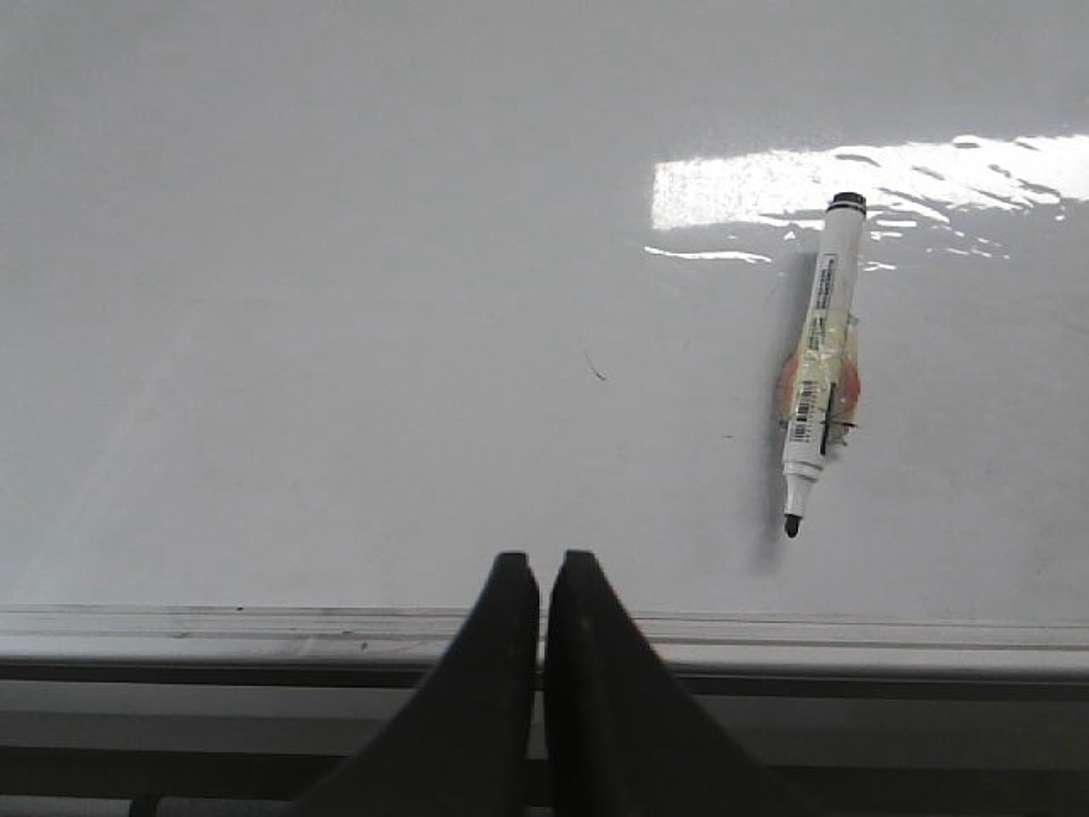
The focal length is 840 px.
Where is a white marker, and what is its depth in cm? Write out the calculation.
Location: (822, 344)
Edge pixels: (789, 534), (849, 192)
Span in the image = √((849 − 789)² + (534 − 192)²) = 347 px
Physical span ≈ 14.2 cm
Distance = focal length × physical span / span in the image = 840 × 14.2 / 347 = 34.4 cm
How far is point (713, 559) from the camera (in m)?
0.313
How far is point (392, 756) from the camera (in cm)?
6.8
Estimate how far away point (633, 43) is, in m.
0.399
